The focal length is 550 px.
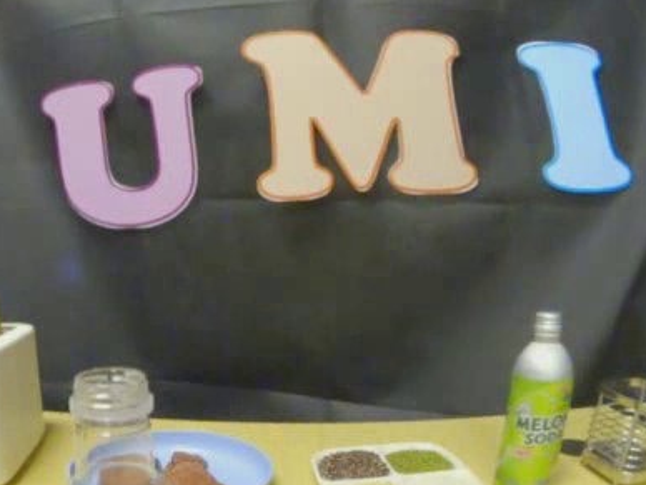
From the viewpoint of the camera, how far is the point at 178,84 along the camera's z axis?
2.814 ft

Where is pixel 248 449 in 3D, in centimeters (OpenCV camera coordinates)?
(-6.6, 23.5, 50.6)

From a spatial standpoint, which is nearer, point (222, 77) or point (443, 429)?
point (443, 429)

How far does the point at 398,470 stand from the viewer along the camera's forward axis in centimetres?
49.1

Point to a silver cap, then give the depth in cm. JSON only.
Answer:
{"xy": [548, 327], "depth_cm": 45.6}

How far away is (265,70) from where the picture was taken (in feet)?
2.781

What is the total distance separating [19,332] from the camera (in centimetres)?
50.5

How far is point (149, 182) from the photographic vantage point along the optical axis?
85.8 cm

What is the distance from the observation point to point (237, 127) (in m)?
0.847

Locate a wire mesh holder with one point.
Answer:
(628, 430)

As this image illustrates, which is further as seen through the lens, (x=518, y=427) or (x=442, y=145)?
(x=442, y=145)

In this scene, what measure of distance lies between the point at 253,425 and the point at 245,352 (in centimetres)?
22.3

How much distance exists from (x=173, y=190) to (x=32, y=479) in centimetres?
55.6

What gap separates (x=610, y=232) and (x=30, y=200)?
0.972 meters

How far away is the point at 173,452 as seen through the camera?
48.2 cm

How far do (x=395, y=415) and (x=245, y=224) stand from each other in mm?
416

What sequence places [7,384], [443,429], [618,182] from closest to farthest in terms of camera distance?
[7,384] → [443,429] → [618,182]

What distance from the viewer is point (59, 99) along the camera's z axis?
0.879 meters

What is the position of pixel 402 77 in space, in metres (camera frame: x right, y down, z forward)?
(0.140, -0.300, 0.839)
